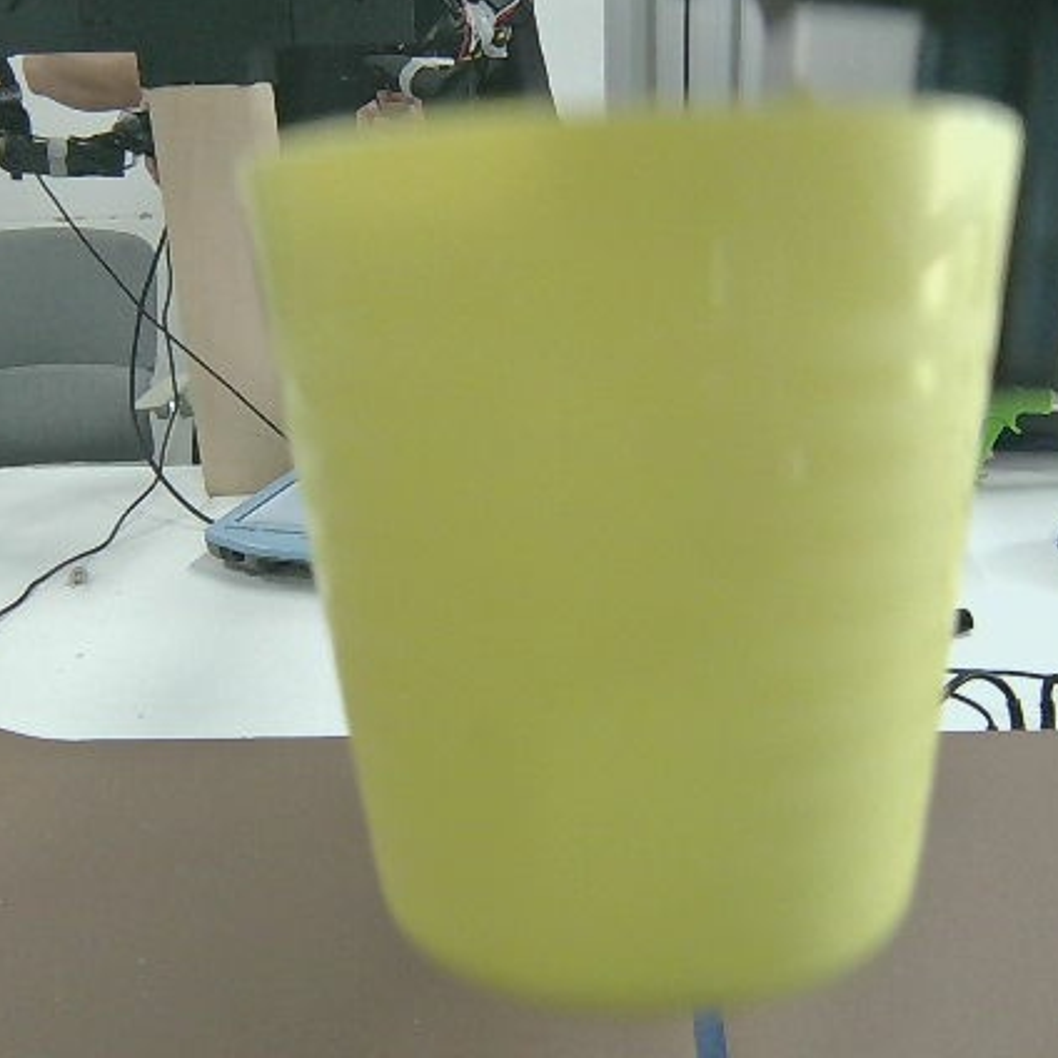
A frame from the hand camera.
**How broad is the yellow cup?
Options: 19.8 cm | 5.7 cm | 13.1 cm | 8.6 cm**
8.6 cm

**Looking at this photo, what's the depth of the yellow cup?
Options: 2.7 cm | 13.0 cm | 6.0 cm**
13.0 cm

